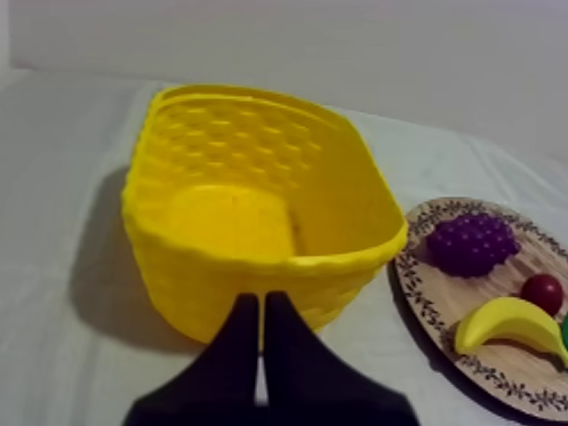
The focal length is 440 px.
The estimated depth of the yellow basket at column 191, row 290 from the camera is 26 cm.
The Euclidean distance from the small red fruit at column 543, row 290 to the banana at column 512, row 326 measures 7 cm.
From the viewpoint of this photo, the banana at column 512, row 326 is 37 cm away.
